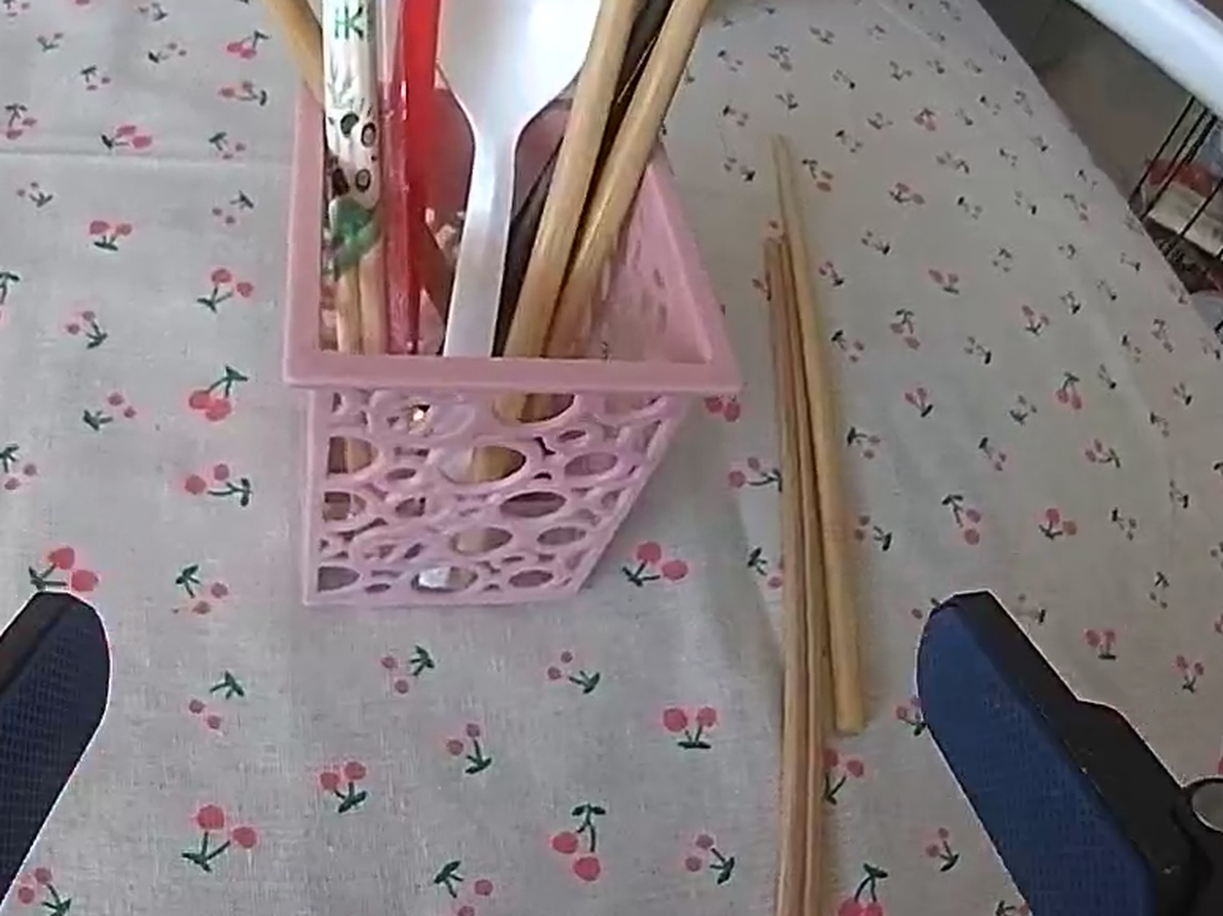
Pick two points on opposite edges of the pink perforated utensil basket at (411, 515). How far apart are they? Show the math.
True size ≈ 7.6 cm
Opposite edges: (285, 356), (733, 364)
Apparent size = √((733 − 285)² + (364 − 356)²) = 448 px
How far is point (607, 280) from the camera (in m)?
0.21
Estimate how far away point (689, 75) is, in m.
0.40
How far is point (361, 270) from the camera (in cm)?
19.2
